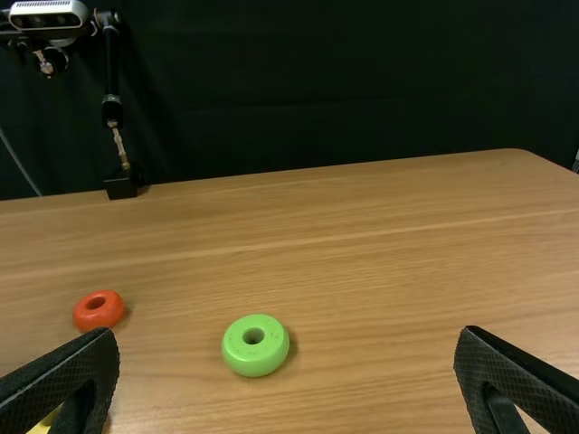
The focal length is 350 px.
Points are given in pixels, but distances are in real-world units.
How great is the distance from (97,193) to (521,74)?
81.8 cm

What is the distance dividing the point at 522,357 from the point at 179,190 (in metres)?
0.56

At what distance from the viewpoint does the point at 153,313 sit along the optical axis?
33.5 centimetres

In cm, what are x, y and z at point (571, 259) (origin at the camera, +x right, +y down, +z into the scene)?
(29.3, 4.2, 35.4)

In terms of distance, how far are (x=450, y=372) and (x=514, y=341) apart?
6.4 cm

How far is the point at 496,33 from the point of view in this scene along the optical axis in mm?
635

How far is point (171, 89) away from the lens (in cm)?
66.6

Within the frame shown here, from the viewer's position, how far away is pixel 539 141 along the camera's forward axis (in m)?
0.73

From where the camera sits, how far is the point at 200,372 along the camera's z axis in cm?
27.2

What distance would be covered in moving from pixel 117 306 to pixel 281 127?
0.49 meters

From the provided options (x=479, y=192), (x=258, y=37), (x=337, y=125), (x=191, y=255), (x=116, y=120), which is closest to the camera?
(x=191, y=255)

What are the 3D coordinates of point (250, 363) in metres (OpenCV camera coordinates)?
(-0.024, 0.106, 0.256)

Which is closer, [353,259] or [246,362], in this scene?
[246,362]

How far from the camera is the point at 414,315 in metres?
0.31

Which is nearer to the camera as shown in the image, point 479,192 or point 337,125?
point 479,192

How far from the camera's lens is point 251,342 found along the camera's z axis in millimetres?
282

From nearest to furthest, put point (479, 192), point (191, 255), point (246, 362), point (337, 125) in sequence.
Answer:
point (246, 362), point (191, 255), point (479, 192), point (337, 125)

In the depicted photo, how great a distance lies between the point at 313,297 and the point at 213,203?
10.05 inches

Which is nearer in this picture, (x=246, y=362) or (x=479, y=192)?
(x=246, y=362)

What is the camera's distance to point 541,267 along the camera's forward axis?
0.35m

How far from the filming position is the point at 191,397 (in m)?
0.26

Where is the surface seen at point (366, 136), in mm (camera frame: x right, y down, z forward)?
(170, -169, 718)

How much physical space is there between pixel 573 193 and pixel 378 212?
0.27 metres
